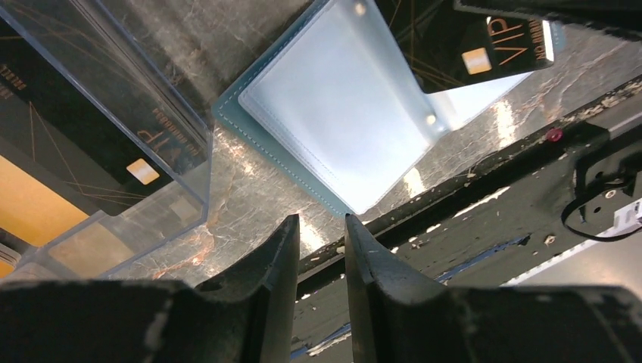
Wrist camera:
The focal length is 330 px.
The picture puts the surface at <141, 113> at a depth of 5.0 inches.
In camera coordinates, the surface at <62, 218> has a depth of 6.5 inches.
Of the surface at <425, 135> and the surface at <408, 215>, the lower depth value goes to the surface at <425, 135>.
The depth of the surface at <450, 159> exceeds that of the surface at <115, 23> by 3.1 inches.
